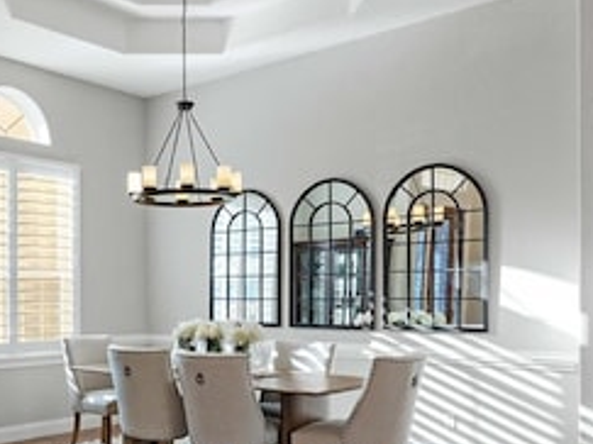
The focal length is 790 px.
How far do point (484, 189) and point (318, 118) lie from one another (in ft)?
5.16

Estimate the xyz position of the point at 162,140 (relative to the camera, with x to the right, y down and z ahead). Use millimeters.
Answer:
(-1356, -809, 7868)

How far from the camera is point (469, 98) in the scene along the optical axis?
6.19 meters

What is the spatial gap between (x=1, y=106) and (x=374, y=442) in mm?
4345

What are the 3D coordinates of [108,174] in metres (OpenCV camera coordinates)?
(-1.83, -0.46, 7.54)

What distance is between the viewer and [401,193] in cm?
646

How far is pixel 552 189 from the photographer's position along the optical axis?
5.81 metres

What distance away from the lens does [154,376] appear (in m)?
4.89

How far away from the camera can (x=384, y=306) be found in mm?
6418

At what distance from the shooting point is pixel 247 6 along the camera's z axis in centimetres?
653

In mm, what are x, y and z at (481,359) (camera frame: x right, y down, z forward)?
(1283, 1004, 5948)

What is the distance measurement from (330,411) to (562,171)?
2415 mm

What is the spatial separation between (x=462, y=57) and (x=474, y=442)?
280cm

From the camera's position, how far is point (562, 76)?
582 cm

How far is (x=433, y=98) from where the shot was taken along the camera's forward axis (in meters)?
6.36

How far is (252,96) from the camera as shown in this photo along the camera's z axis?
288 inches

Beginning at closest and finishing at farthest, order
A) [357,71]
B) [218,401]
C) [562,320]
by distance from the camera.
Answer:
1. [218,401]
2. [562,320]
3. [357,71]

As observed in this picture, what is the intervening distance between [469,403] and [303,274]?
1.72 meters

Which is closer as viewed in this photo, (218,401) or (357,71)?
(218,401)

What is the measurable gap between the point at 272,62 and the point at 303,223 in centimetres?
146

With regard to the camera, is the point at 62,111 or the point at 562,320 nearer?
the point at 562,320

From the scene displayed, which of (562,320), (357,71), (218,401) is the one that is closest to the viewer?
(218,401)

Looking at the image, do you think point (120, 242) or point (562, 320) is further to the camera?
point (120, 242)
